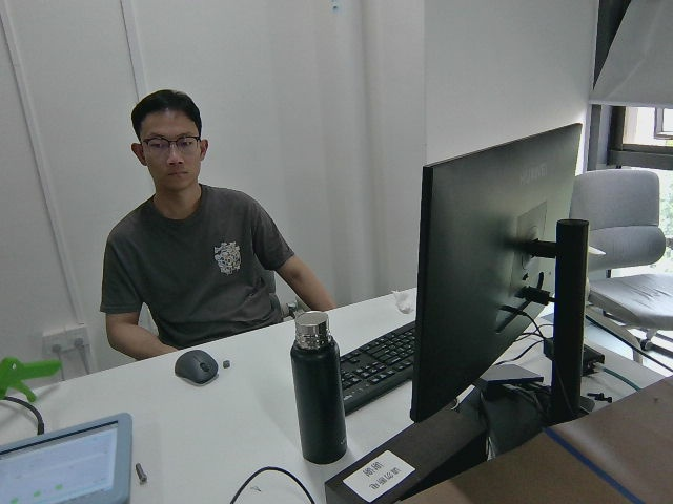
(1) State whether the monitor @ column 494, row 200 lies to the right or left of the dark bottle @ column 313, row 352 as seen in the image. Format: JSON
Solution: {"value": "right"}
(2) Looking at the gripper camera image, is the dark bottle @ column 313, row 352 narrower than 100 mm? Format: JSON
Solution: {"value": true}
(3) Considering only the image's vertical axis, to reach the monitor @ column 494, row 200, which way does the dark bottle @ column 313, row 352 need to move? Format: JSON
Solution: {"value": "up"}
